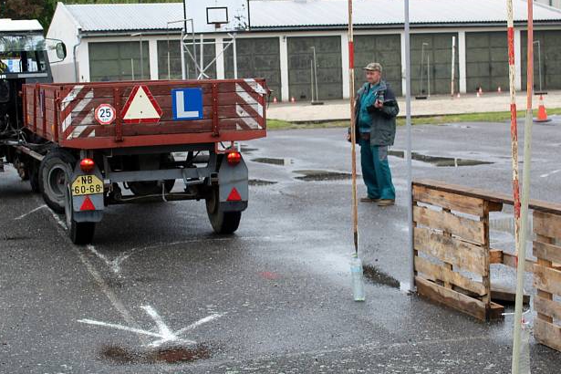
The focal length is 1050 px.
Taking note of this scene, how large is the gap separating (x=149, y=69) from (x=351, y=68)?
3846cm

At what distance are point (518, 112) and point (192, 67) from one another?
49.5 feet

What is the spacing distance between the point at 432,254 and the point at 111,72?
38433 millimetres

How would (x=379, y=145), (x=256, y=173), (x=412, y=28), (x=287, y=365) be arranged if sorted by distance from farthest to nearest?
(x=412, y=28)
(x=256, y=173)
(x=379, y=145)
(x=287, y=365)

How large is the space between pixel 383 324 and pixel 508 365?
134cm

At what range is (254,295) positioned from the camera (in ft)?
29.6

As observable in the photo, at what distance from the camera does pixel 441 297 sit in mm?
8399

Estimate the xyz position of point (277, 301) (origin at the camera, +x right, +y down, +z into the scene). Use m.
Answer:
(-0.02, 0.95, 8.77)

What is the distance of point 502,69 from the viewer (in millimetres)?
51891

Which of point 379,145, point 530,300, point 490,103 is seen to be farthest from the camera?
point 490,103

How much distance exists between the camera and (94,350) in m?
7.33

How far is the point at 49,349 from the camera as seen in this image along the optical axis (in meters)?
7.37

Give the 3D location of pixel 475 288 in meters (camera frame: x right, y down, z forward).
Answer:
(1.47, 0.77, 7.98)

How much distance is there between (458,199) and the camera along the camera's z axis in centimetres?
807

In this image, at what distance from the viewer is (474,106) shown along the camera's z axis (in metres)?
39.4

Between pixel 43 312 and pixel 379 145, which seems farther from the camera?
pixel 379 145

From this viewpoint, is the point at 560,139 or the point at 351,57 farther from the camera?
the point at 560,139

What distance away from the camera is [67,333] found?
7.84 metres

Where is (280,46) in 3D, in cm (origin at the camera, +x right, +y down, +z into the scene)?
(0, -643, 4831)

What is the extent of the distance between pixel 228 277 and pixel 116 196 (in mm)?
2468

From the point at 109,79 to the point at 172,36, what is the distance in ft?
11.5

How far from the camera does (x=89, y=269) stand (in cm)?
1035

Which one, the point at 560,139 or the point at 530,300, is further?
the point at 560,139
